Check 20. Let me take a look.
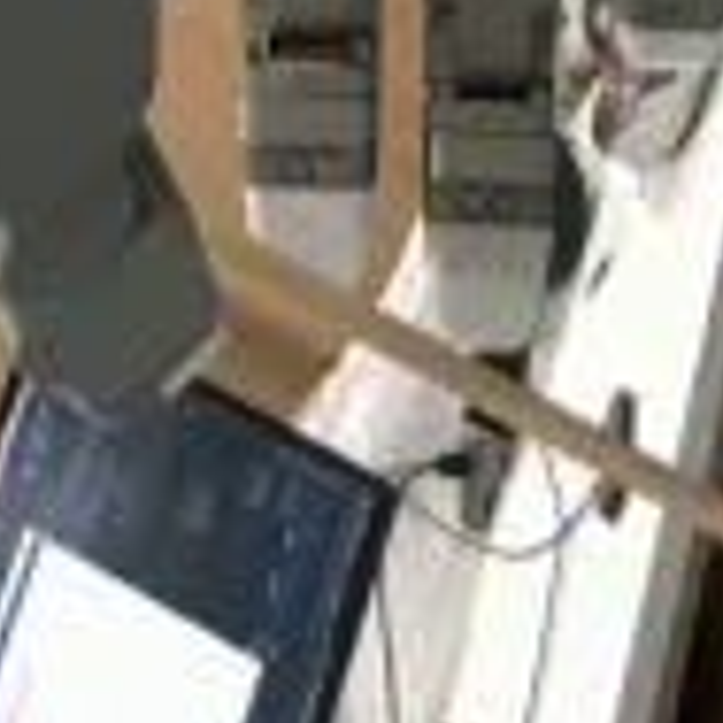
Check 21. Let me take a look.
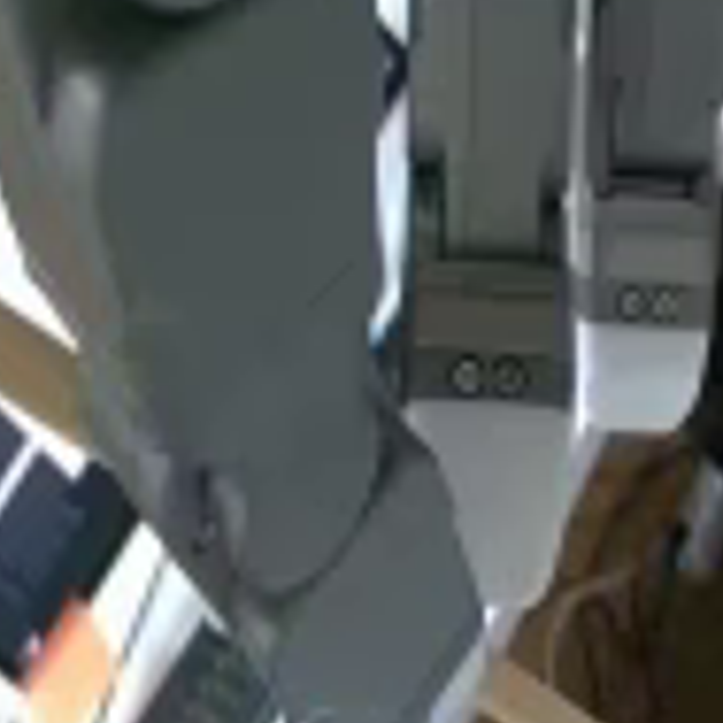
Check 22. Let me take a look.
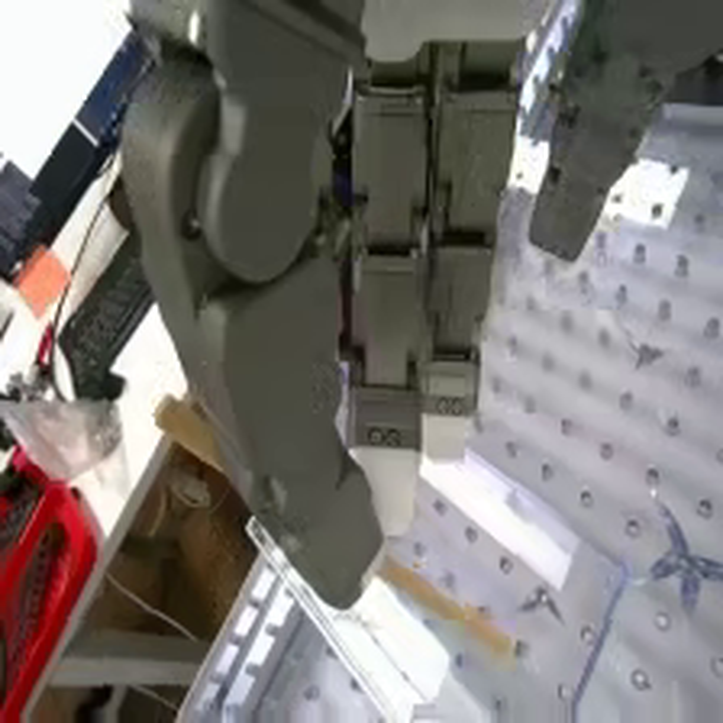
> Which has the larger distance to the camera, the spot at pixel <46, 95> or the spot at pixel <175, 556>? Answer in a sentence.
The spot at pixel <175, 556> is further.
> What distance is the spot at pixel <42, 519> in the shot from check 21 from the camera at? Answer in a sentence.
It's roughly 957 mm from the lens.
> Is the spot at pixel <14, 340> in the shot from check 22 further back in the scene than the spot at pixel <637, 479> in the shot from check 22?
Yep.
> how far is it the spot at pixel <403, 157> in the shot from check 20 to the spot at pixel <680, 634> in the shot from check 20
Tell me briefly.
2041 mm or so.
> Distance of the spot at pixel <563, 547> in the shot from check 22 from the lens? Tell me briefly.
Roughly 253 mm.
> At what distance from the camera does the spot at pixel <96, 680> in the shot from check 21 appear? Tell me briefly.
Maybe 939 mm.
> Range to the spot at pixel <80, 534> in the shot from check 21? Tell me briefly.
Estimated at 964 mm.
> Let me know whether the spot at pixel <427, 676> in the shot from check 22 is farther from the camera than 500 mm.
Nope.
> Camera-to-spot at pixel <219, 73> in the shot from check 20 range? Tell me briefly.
Looks like 2502 mm.
